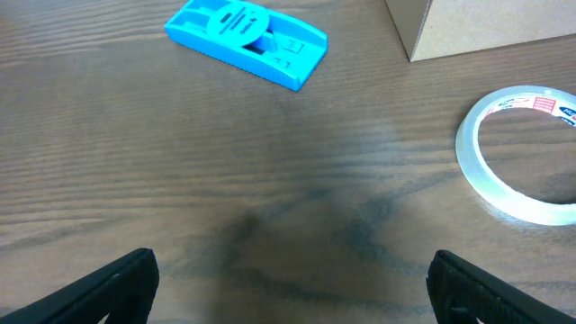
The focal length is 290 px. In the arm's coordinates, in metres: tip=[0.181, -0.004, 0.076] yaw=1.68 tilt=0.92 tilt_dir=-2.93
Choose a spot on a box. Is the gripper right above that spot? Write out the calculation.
Box: at (446, 27)
Spot straight below the gripper: (306, 284)
Offset right in the picture: about 0.107 m
Offset up in the picture: about 0.172 m
Picture right, in the arm's axes = (cos(yaw), sin(yaw)) = (cos(1.68), sin(1.68)) = (-0.109, 0.994)
Picture up, in the arm's axes = (-sin(yaw), cos(yaw)) = (-0.994, -0.109)
Move = offset right * picture right + offset up * picture up = 0.107 * (-0.109, 0.994) + 0.172 * (-0.994, -0.109) = (-0.183, 0.088) m
New position = tip + move = (0.181, -0.004) + (-0.183, 0.088) = (-0.002, 0.084) m
Length of the move = sqrt((-0.183)^2 + 0.088^2) = 0.203 m
Lined up (within 0.02 m)? 0.203 >= 0.02, so no
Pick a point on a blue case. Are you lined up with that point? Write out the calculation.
Blue case: at (240, 32)
Spot straight below the gripper: (306, 284)
Offset right in the picture: about -0.049 m
Offset up in the picture: about 0.186 m
Picture right, in the arm's axes = (cos(yaw), sin(yaw)) = (cos(1.68), sin(1.68)) = (-0.109, 0.994)
Picture up, in the arm's axes = (-sin(yaw), cos(yaw)) = (-0.994, -0.109)
Move = offset right * picture right + offset up * picture up = -0.049 * (-0.109, 0.994) + 0.186 * (-0.994, -0.109) = (-0.180, -0.069) m
New position = tip + move = (0.181, -0.004) + (-0.180, -0.069) = (0.001, -0.073) m
Length of the move = sqrt((-0.180)^2 + (-0.069)^2) = 0.193 m
Lined up (within 0.02 m)? 0.193 >= 0.02, so no
